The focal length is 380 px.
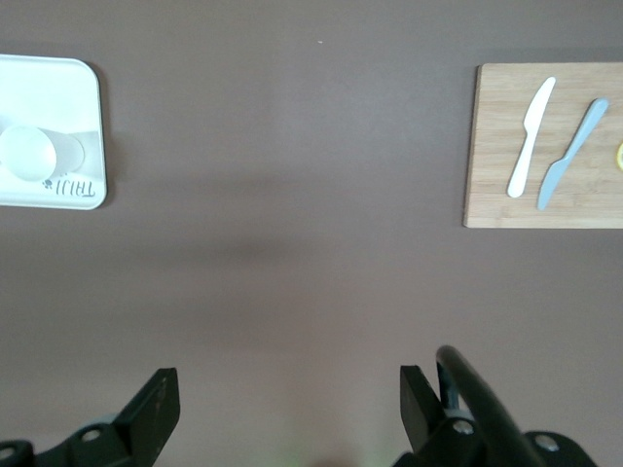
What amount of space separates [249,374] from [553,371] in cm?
53.5

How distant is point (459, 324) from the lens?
638 mm

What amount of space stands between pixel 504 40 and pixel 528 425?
65.7 cm

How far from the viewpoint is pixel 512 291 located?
62.3cm

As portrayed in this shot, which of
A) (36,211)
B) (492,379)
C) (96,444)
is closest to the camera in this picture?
(96,444)

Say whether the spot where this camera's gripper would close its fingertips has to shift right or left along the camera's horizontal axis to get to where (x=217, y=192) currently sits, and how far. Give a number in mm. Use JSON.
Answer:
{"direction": "left", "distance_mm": 140}

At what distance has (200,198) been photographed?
593 millimetres

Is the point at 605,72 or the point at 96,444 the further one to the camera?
the point at 605,72

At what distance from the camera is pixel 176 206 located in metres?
0.596

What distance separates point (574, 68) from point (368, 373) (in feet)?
1.862

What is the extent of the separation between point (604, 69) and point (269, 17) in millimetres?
481

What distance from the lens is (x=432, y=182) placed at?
1.914 ft

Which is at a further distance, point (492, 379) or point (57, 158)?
point (492, 379)

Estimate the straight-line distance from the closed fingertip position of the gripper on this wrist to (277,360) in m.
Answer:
0.521

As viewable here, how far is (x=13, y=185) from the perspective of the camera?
58.6cm

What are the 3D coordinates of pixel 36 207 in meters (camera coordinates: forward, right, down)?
(0.599, -0.445, -0.044)

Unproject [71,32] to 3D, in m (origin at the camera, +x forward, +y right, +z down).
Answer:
(0.538, -0.349, -0.292)

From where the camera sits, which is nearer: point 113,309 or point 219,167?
point 219,167

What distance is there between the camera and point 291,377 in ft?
2.179

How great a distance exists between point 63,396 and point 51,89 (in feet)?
1.736

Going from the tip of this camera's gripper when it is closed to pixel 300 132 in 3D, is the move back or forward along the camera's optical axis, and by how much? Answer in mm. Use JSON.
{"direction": "forward", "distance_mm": 405}

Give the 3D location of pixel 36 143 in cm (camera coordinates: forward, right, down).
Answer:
(49.3, -36.6, -12.1)

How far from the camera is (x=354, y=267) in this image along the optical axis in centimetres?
61.6

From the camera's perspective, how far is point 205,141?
57.3 cm

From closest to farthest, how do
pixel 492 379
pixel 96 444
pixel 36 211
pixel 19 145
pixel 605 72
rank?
pixel 96 444, pixel 19 145, pixel 605 72, pixel 36 211, pixel 492 379

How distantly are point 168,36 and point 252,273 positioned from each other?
0.376 metres

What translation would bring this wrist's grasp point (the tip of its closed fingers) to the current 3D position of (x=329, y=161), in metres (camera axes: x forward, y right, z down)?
(0.414, 0.035, -0.173)
